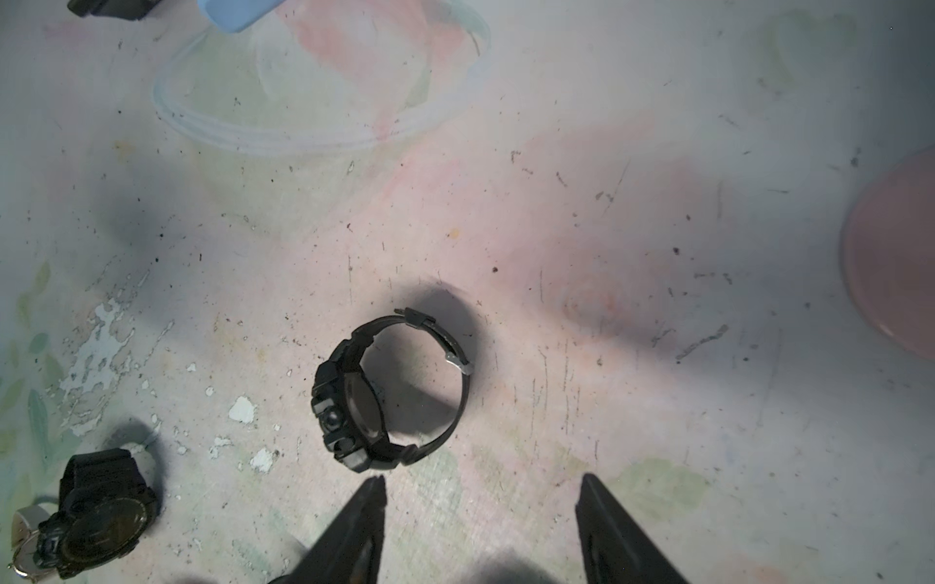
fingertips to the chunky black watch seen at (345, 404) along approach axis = 6.1 centimeters
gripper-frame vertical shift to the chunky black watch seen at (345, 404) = Down by 2.6 centimeters
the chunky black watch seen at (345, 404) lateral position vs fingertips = Left by 6.3 centimeters
